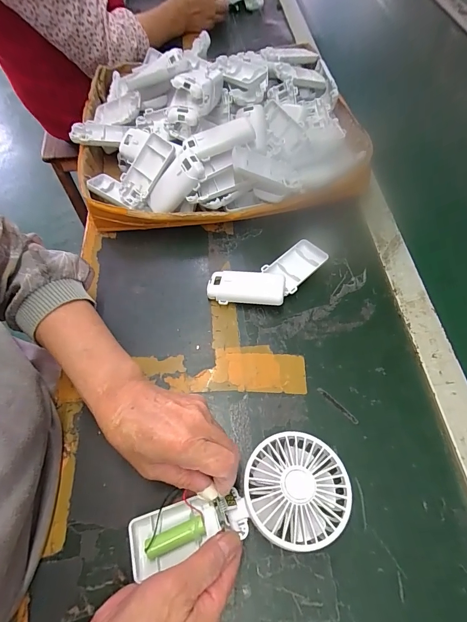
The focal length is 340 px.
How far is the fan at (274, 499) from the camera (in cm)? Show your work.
Edges: (128, 526), (351, 486)
True span ~ 19.1 cm
Apparent span = sqrt((351 - 128)**2 + (526 - 486)**2) = 227 px
Depth = focal length * true span / apparent span = 340 * 19.1 / 227 = 28.6 cm
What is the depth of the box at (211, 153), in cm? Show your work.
Edges: (80, 188), (360, 125)
True span ~ 43.1 cm
Apparent span = sqrt((360 - 80)**2 + (188 - 125)**2) = 287 px
Depth = focal length * true span / apparent span = 340 * 43.1 / 287 = 51.1 cm
